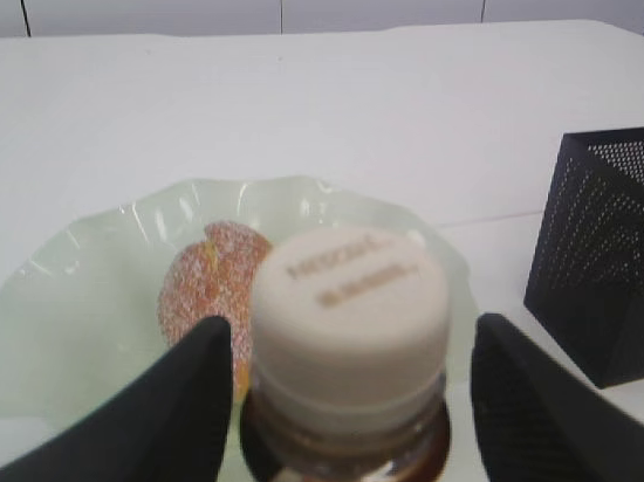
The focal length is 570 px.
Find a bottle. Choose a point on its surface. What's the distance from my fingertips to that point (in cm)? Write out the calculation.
Where the fingertips would meet: pixel (353, 356), depth ≈ 12.0 cm
Bottle: pixel (346, 422), depth ≈ 8.6 cm
Forward = object depth - fingertip depth = 8.6 - 12.0 = -3.4 cm
Right of the fingertips ≈ -0.2 cm
Down from the fingertips ≈ 0.1 cm
Distance = sqrt(forward^2 + right^2 + down^2) = sqrt((-3.4)^2 + (-0.2)^2 + 0.1^2) = 3.4 cm
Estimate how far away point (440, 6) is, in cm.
112.5
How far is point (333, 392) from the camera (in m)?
0.08
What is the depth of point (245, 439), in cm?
9.8
